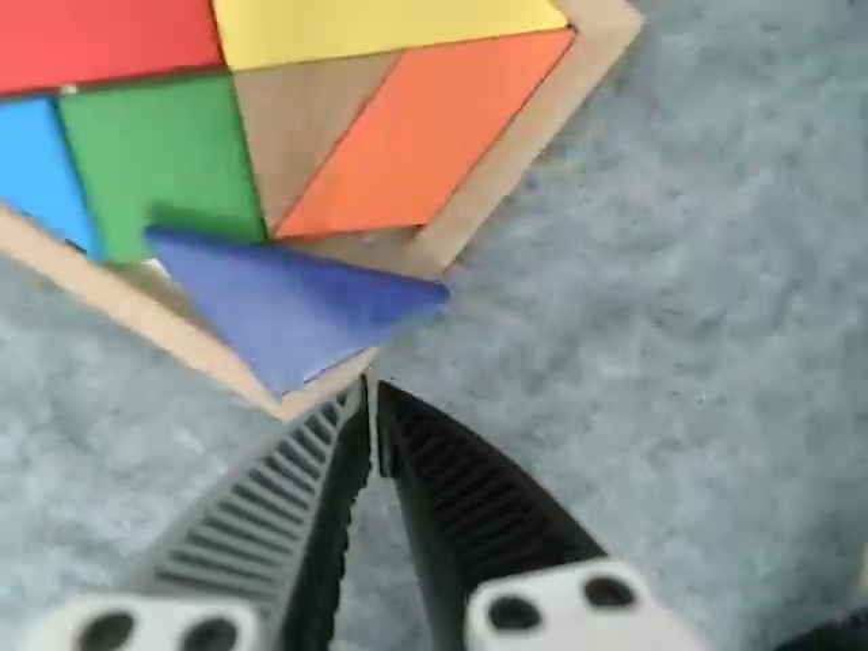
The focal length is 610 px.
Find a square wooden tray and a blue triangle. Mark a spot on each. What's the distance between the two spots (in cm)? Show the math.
Square wooden tray: pixel (522, 134), depth ≈ 12.6 cm
Blue triangle: pixel (293, 305), depth ≈ 12.7 cm
Difference across the image ≈ 5.8 cm
Depth difference = 12.7 − 12.6 = 0.1 cm
Distance = √(difference across the image² + depth difference²) = √(5.8² + 0.1²) = 5.8 cm
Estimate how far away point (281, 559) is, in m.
0.081
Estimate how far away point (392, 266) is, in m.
0.139
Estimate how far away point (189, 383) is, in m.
0.156
